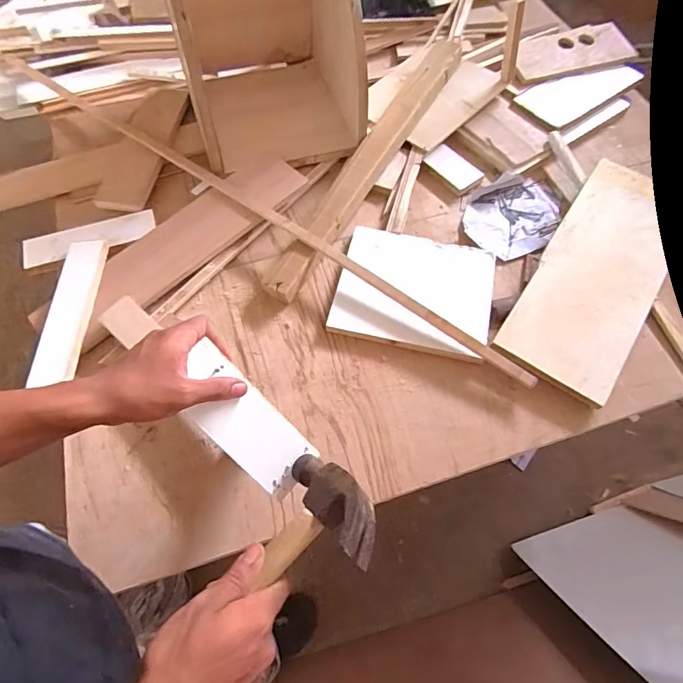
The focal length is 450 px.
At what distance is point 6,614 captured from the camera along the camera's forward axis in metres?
0.35

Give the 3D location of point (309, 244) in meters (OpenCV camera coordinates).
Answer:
(-0.051, -0.153, 0.716)

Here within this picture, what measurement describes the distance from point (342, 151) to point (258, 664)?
2.543 feet

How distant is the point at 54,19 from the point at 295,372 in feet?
3.12

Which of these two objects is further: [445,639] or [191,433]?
[445,639]

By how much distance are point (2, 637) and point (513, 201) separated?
0.87 m

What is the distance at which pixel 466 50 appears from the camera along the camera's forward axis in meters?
1.03

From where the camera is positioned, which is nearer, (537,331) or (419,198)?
(537,331)

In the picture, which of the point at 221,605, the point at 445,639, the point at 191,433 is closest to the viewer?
the point at 221,605

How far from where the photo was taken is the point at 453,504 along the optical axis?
1359 millimetres

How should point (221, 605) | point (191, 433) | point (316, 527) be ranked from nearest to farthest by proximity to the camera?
point (221, 605) < point (316, 527) < point (191, 433)

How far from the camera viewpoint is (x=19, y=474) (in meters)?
1.20

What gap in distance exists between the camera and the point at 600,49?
0.96 meters

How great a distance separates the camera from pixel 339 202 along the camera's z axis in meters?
0.75

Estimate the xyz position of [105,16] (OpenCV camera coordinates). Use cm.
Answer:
(-52.0, -71.6, 100.0)

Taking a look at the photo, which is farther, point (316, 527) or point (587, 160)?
point (587, 160)

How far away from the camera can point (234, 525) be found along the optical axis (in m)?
0.56

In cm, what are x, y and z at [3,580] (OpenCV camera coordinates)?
(-28.2, 19.9, 37.9)

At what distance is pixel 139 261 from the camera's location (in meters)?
0.72

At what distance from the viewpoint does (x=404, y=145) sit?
2.838 feet

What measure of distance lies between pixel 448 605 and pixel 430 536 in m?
0.19

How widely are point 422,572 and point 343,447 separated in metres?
0.82

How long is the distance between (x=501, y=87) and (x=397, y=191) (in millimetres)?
344
